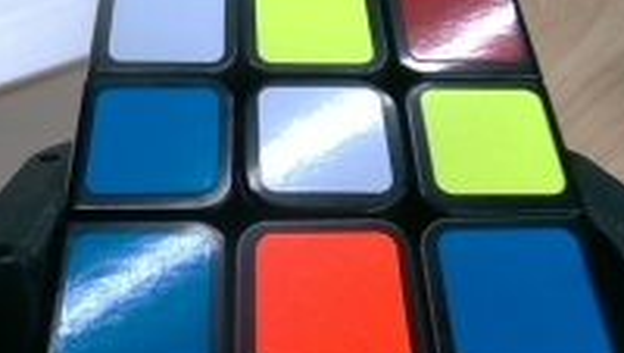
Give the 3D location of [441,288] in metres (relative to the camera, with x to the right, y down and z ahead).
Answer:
(0.014, 0.012, 0.076)

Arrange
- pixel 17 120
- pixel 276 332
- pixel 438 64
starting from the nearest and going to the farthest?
pixel 276 332, pixel 438 64, pixel 17 120

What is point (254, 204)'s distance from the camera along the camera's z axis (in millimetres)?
79

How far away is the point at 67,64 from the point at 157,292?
92 millimetres

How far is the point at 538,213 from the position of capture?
3.23 inches

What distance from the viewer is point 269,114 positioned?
86 millimetres

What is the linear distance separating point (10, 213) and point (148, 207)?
0.02 m

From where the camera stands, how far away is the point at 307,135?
0.08 m

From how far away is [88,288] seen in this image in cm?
7.1

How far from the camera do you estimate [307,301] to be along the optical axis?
73 mm

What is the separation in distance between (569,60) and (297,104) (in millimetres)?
367

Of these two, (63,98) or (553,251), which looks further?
(63,98)

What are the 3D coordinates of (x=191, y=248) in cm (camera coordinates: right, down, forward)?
(-1.4, 0.8, 7.5)

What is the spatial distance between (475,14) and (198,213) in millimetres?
49

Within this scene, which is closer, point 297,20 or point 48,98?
point 297,20

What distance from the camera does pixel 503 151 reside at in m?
0.09

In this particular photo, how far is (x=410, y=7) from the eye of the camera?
97 millimetres

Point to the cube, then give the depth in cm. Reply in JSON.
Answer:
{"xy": [326, 195], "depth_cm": 8.0}
